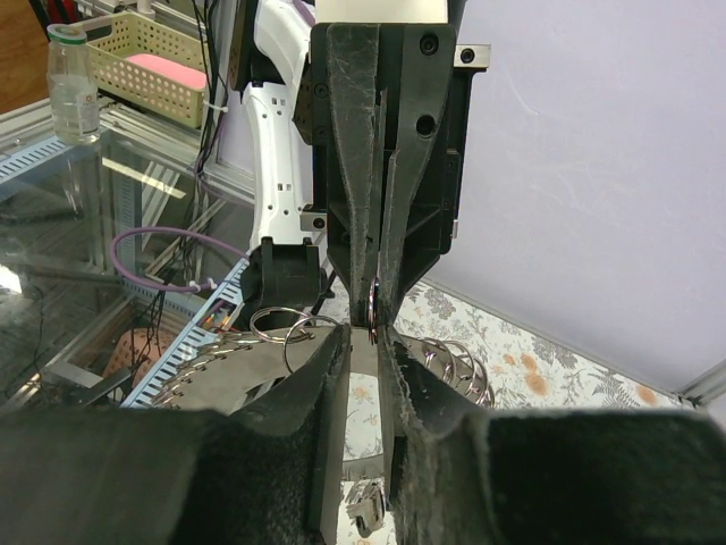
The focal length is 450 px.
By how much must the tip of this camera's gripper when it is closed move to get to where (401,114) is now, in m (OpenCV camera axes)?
(0.014, -0.082, 0.022)

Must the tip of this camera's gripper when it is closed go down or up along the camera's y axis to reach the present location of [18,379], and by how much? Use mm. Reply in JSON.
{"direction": "down", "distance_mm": 85}

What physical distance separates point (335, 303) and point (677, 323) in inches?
23.70

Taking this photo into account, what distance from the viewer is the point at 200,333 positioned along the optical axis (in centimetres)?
55.2

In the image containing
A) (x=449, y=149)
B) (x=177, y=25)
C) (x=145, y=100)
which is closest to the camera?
(x=449, y=149)

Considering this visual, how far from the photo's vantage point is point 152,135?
802 mm

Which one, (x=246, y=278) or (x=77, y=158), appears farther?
(x=77, y=158)

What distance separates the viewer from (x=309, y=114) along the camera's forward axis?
335mm

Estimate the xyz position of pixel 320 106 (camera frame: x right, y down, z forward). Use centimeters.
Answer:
(-2.0, -7.5, 19.5)

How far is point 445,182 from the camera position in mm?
203

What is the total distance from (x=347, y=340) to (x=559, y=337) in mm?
826

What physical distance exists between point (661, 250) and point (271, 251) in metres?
0.614

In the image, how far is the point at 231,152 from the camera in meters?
0.795

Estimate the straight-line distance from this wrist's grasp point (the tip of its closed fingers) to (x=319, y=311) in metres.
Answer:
0.506

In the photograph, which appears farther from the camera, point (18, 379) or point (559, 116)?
point (559, 116)

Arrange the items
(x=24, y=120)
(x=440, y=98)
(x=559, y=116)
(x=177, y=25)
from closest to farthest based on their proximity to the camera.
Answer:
(x=440, y=98) → (x=559, y=116) → (x=24, y=120) → (x=177, y=25)

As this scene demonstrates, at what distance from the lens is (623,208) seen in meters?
0.677

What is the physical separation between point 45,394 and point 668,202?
2.736ft

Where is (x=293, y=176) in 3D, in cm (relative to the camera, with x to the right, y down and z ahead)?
(-8.4, -11.5, 50.4)

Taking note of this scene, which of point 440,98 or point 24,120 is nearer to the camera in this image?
point 440,98

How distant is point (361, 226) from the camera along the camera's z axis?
0.161 metres

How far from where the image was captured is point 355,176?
0.550 ft

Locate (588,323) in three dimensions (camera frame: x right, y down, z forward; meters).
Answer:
(0.411, 0.084, 0.820)

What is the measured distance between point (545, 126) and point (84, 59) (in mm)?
683

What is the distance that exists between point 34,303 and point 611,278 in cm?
83.9

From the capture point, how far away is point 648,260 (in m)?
0.717

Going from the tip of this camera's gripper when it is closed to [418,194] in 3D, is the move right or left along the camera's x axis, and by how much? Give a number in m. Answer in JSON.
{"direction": "right", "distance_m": 0.024}
